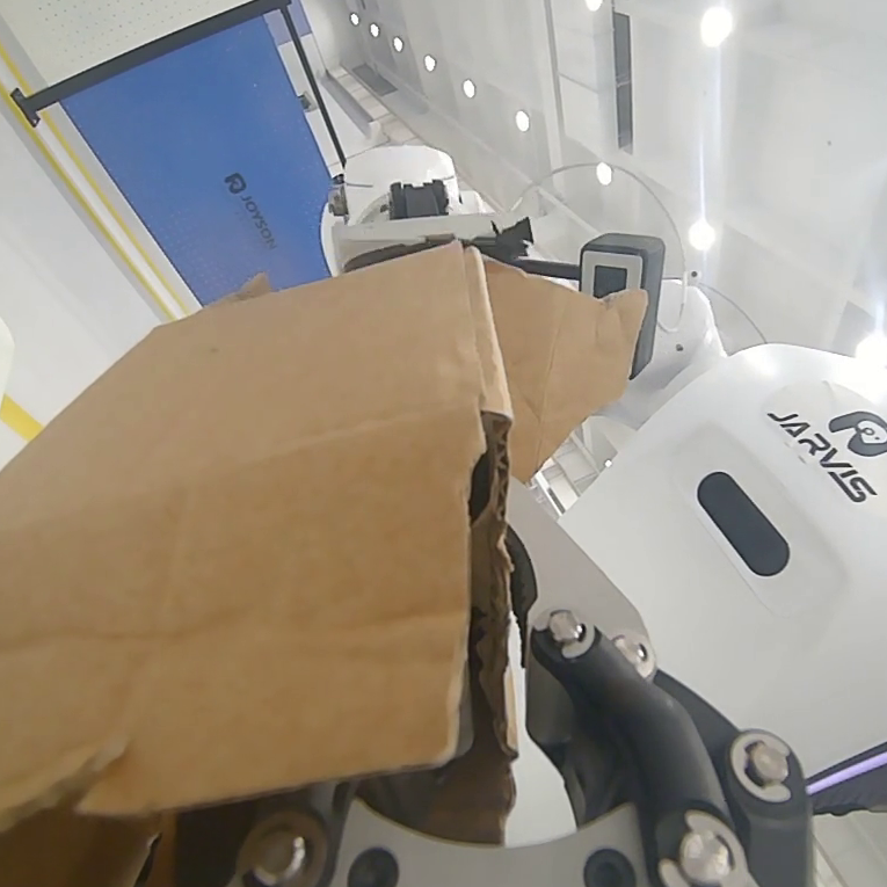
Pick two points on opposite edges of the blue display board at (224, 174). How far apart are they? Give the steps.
Physical size ≈ 87.3 cm
Opposite edges: (135, 212), (314, 137)
Size in the image = sqrt((314 - 135)^2 + (212 - 137)^2) = 194 px
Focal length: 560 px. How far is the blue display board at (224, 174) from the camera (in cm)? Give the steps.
Depth = focal length * physical size / size in the image = 560 * 87.3 / 194 = 252.0 cm
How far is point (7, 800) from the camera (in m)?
0.06
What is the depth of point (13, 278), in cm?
166.9
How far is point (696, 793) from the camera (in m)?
0.07
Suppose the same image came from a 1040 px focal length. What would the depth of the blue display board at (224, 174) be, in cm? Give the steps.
Depth = focal length * physical size / size in the image = 1040 * 87.3 / 194 = 468.0 cm
